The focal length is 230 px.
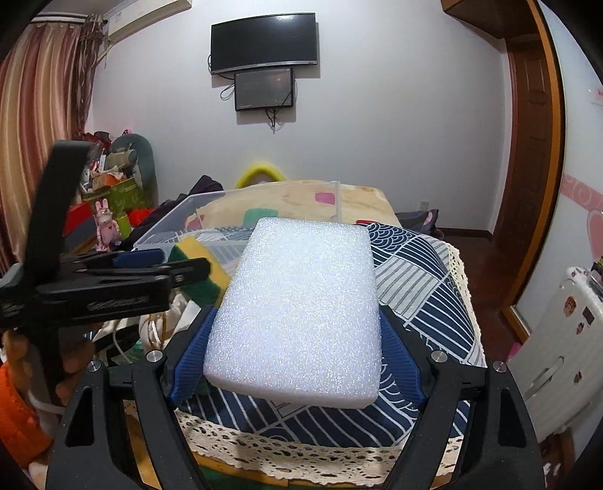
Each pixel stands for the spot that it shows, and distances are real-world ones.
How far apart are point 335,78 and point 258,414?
68.18 inches

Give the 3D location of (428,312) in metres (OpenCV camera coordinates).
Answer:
(0.137, 0.063, 0.205)

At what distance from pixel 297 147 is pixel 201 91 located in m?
0.851

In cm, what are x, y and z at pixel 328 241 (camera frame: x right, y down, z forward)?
(2.2, -0.6, 14.9)

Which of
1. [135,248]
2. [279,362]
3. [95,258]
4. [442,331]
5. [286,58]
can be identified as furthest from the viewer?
[286,58]

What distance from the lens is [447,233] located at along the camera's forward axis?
175.8 centimetres

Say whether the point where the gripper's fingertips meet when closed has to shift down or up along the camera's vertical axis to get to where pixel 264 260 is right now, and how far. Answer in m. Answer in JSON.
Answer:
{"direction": "up", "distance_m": 0.031}

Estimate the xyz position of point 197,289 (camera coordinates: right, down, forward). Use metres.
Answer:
(-0.082, 0.033, 0.184)

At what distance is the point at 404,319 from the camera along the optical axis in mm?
209

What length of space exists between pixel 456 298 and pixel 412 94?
1702 mm

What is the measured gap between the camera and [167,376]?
62 millimetres

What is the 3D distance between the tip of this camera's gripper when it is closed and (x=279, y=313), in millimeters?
26

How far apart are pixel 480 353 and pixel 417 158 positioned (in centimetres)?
172.5

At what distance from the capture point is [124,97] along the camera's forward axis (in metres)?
1.262

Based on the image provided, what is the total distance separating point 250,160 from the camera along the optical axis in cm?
158.7

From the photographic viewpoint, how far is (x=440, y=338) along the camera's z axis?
18.0 centimetres

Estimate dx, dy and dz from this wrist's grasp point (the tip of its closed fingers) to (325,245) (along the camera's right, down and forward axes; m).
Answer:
(0.018, -0.040, 0.016)

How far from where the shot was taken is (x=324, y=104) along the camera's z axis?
4.452 ft

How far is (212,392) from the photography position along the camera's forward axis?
165mm

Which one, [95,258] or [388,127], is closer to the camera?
[95,258]

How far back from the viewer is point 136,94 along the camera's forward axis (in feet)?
4.150

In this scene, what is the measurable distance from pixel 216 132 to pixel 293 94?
61.3 centimetres

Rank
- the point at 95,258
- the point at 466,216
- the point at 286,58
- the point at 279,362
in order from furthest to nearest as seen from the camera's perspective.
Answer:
the point at 466,216 > the point at 286,58 > the point at 95,258 > the point at 279,362

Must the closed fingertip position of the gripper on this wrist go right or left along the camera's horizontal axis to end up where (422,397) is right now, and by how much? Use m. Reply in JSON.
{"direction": "right", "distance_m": 0.040}

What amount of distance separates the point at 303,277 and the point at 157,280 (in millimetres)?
81

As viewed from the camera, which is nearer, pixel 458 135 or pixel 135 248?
pixel 135 248
